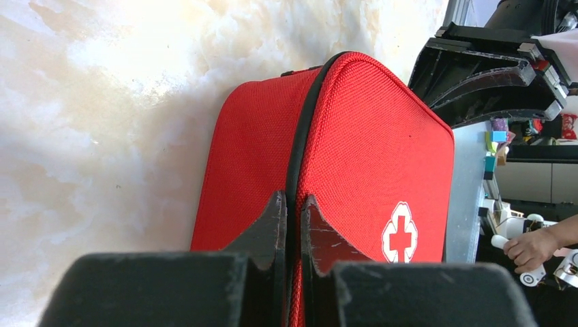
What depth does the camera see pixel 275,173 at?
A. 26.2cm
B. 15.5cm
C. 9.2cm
B. 15.5cm
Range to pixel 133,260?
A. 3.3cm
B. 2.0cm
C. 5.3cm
A. 3.3cm
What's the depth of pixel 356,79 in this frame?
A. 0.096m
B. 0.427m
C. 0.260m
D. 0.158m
D. 0.158m
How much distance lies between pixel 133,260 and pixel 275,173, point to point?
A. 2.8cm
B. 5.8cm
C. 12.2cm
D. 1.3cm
C. 12.2cm
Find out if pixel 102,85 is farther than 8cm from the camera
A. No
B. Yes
B. Yes
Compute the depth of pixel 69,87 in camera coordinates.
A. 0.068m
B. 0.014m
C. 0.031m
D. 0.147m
D. 0.147m
